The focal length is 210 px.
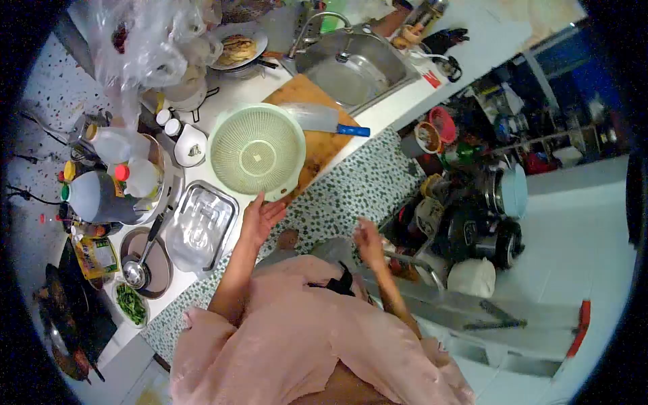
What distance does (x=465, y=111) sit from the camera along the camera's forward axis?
54.93 inches

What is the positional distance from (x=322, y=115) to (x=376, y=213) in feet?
3.503

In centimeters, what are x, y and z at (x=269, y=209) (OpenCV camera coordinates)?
(-14.3, 3.3, 52.0)

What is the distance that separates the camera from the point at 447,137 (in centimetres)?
151.2

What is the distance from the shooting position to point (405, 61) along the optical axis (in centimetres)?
81.6

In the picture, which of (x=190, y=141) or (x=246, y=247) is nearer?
(x=246, y=247)

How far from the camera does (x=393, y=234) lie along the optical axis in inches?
57.98

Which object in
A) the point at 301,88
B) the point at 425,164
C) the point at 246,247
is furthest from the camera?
the point at 425,164

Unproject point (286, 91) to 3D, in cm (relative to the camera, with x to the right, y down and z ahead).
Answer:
(-12.8, -35.4, 62.4)

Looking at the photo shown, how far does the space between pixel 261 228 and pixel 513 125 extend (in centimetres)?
203.4

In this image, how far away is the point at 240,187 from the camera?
58.7 centimetres

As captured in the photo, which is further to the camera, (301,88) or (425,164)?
(425,164)

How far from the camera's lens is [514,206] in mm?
674

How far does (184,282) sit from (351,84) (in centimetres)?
113.5

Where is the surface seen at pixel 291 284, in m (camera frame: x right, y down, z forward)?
(-0.067, 0.172, 0.382)

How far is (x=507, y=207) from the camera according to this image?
0.714 metres

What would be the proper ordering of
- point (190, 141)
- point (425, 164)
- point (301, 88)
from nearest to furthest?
point (190, 141) → point (301, 88) → point (425, 164)

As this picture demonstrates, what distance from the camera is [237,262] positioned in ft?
1.292

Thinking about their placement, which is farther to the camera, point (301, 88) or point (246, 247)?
point (301, 88)

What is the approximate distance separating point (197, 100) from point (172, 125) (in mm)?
111

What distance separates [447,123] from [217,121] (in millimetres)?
1703

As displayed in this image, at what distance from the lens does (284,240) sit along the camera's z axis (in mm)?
1360

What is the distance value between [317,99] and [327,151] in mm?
195
